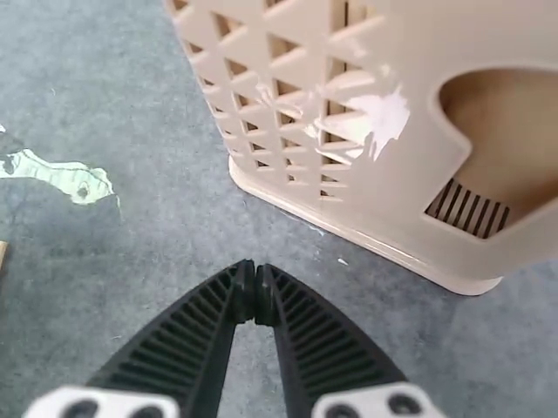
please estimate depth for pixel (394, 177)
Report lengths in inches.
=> 4.8 inches
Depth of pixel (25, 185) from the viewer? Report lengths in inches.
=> 8.3 inches
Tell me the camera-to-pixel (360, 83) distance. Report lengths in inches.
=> 3.6 inches
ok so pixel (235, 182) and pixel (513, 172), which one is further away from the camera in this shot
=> pixel (235, 182)
